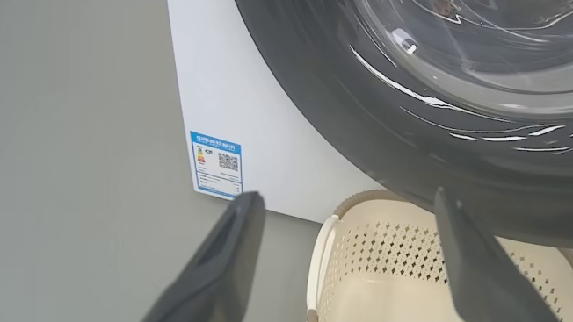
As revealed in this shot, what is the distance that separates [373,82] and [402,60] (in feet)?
0.114

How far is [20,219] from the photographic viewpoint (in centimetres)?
62.0

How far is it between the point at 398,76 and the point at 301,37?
97mm

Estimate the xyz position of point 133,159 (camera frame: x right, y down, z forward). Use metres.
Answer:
(-0.229, -0.004, 0.707)

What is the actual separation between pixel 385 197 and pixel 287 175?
0.131 meters

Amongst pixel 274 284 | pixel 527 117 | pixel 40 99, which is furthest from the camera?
pixel 40 99

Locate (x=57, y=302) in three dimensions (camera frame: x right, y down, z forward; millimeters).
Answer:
(-253, 158, 543)

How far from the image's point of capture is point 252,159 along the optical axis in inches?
21.93

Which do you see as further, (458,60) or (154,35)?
(154,35)

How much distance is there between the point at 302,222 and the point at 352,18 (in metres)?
0.336

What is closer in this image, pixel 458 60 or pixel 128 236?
pixel 458 60

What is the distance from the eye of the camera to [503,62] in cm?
37.6

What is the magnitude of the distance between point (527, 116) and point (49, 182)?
0.627 meters

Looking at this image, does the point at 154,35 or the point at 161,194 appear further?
the point at 154,35

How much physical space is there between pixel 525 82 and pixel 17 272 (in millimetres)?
601

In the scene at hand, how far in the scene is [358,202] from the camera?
49.6 centimetres

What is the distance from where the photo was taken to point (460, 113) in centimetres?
38.5

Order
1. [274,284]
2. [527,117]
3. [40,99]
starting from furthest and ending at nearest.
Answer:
[40,99], [274,284], [527,117]

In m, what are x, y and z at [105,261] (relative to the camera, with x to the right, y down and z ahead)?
(-0.217, 0.122, 0.580)

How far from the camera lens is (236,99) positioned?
1.631 feet

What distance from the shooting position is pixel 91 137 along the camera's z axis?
0.736m

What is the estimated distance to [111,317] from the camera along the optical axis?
531 millimetres

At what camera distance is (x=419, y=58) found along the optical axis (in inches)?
15.61
